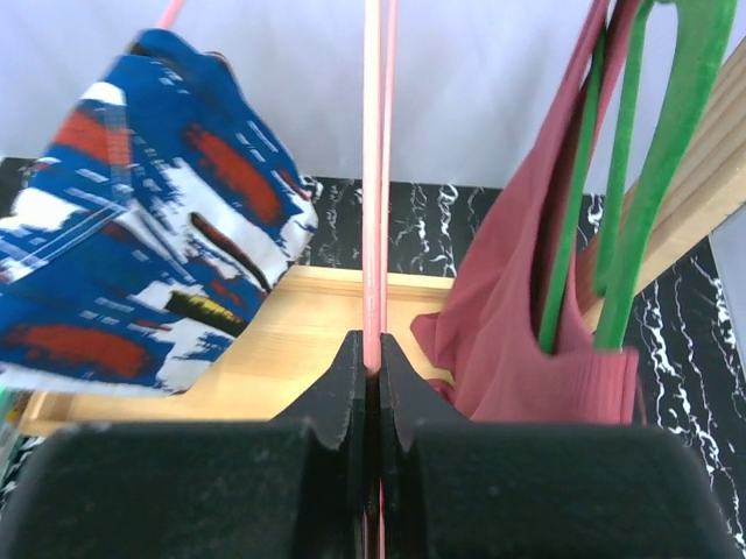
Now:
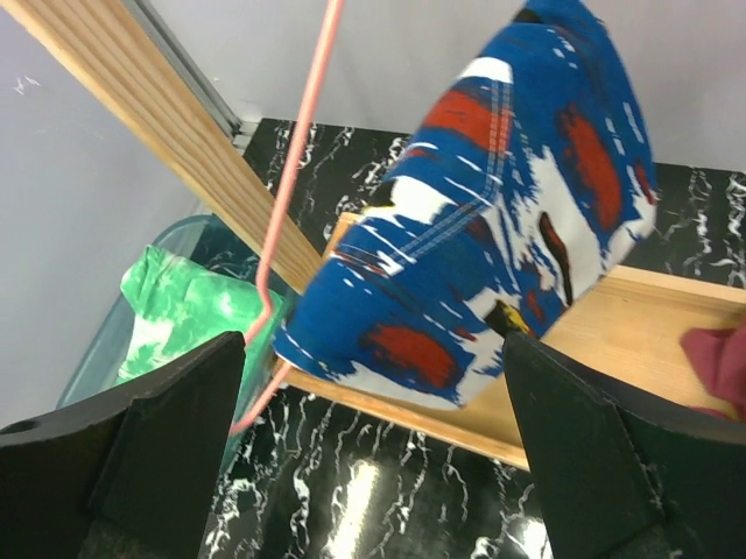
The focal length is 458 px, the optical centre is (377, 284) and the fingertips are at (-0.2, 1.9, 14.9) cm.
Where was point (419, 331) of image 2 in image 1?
[83, 327]
